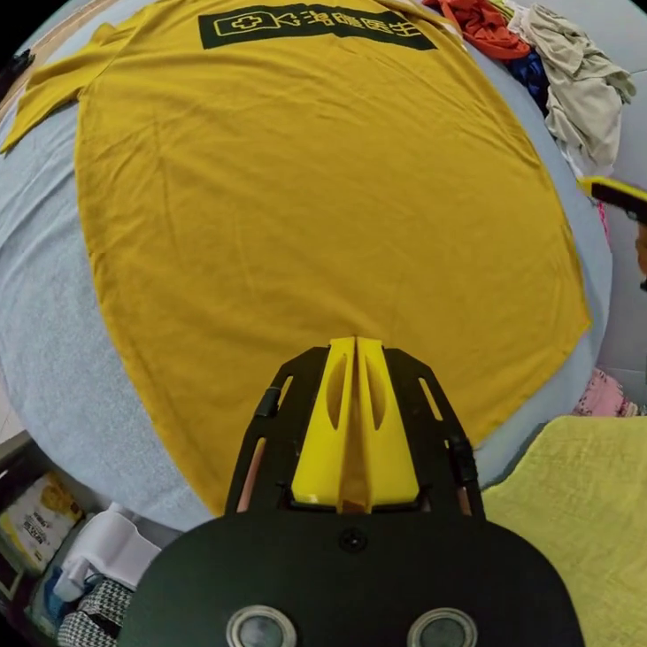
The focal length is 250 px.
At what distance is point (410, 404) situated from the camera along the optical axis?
0.081 metres

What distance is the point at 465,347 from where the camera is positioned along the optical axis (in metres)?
0.203

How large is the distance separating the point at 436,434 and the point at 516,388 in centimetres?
23.6

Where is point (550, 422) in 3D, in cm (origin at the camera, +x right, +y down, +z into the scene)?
(32.1, 13.7, 24.2)

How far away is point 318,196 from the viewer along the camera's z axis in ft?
0.567

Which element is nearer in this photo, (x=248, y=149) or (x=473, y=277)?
(x=248, y=149)

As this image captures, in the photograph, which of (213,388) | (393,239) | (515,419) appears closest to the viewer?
(213,388)

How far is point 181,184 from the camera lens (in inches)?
5.88

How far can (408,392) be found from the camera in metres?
0.086

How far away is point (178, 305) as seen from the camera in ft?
0.492

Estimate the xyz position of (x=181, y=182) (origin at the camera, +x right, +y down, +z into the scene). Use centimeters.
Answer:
(-10.3, -10.0, 14.9)

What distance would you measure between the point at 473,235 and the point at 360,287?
0.442 feet

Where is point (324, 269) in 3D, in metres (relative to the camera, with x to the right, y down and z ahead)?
(0.000, -0.038, 0.173)

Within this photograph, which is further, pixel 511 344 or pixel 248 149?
pixel 511 344

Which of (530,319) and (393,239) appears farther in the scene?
(530,319)

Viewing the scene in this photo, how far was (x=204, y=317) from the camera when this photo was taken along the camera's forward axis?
154 millimetres

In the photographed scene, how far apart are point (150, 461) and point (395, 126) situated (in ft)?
1.133

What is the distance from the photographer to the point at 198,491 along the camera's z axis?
0.142 meters

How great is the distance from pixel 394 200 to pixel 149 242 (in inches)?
7.30

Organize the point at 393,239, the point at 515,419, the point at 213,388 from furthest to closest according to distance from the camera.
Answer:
1. the point at 515,419
2. the point at 393,239
3. the point at 213,388

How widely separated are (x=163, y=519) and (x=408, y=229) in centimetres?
31.0

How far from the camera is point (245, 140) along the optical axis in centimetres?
15.9

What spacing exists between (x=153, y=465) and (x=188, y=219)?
172 mm
